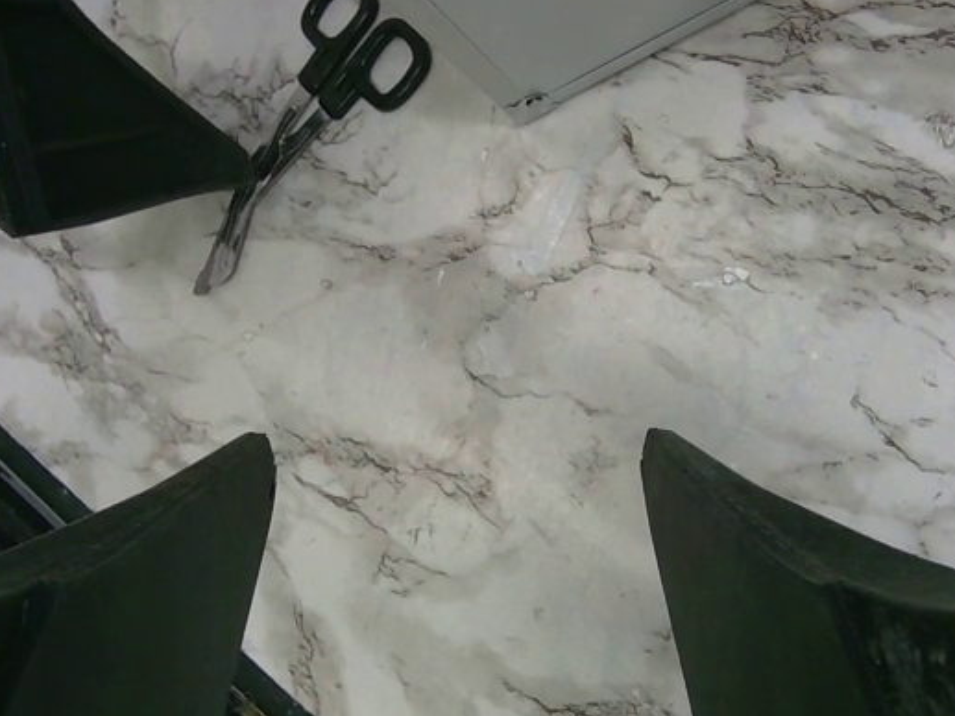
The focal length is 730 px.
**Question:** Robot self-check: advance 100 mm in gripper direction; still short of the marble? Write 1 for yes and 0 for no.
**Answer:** 0

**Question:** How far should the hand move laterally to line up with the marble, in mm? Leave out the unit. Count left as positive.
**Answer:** -96

